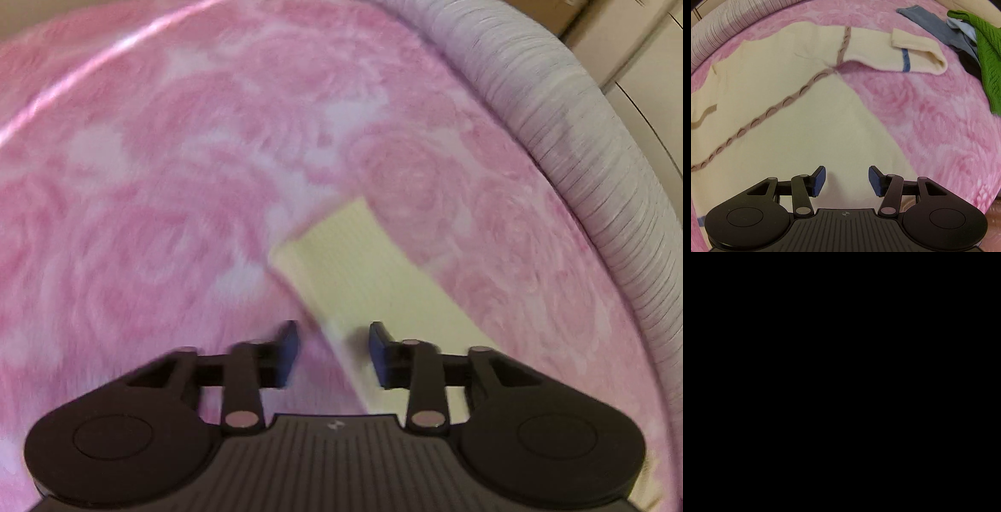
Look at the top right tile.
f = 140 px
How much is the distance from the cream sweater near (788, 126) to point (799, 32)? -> 24.7 centimetres
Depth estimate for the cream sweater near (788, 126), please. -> 20.0 centimetres
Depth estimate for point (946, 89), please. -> 22.0 centimetres
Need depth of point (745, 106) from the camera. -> 21.3 centimetres
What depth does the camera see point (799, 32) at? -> 27.2 centimetres
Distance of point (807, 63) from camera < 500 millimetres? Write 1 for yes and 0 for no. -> 1
